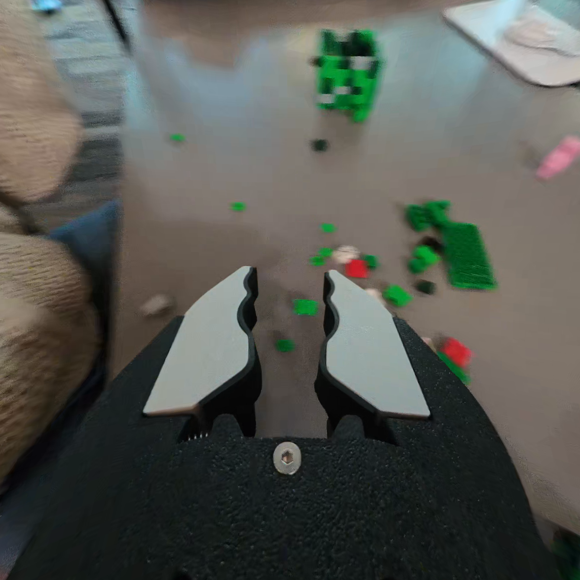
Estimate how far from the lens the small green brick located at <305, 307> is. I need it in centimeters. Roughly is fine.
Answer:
Approximately 20cm
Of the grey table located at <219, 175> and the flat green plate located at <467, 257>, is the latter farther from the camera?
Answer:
Nope
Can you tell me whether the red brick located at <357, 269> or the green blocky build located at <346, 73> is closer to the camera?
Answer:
The red brick
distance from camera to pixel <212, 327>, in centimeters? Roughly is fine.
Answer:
Approximately 9cm
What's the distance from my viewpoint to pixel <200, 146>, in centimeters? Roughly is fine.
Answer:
Approximately 27cm
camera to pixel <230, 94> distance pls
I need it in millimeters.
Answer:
Approximately 309mm
